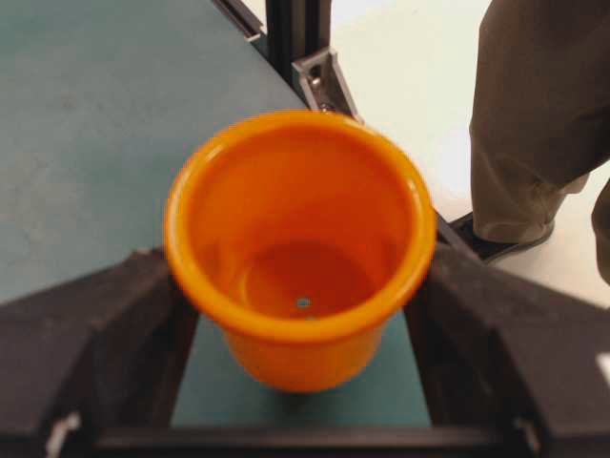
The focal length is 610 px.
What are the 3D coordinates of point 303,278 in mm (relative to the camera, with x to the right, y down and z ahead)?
(3, 15, 165)

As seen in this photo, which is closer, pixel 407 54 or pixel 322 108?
pixel 322 108

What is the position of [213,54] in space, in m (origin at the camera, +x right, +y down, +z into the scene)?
(-0.035, -0.072, 0.258)

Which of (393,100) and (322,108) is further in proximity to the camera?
(393,100)

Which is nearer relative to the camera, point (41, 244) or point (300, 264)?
point (300, 264)

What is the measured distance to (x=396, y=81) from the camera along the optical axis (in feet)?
3.572

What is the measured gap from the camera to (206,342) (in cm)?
18.6

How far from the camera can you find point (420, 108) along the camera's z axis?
104.8 centimetres

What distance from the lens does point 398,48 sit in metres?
1.141

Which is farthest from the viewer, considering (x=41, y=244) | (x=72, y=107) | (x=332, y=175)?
(x=72, y=107)

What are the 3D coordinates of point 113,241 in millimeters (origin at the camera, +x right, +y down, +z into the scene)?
(-62, 6, 207)

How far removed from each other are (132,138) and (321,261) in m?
0.108

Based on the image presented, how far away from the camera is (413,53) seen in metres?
1.131

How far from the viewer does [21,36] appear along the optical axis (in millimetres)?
278

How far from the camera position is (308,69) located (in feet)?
0.765

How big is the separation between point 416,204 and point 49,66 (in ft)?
0.663

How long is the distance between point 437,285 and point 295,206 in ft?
0.186

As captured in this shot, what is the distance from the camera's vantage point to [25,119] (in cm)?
24.4

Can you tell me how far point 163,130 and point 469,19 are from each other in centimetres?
109.5

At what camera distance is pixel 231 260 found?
0.157 m

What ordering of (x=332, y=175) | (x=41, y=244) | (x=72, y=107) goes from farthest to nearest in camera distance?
(x=72, y=107)
(x=41, y=244)
(x=332, y=175)

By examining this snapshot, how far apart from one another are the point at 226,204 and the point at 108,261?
0.073 m

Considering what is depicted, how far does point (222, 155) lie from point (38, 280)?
9.9 centimetres
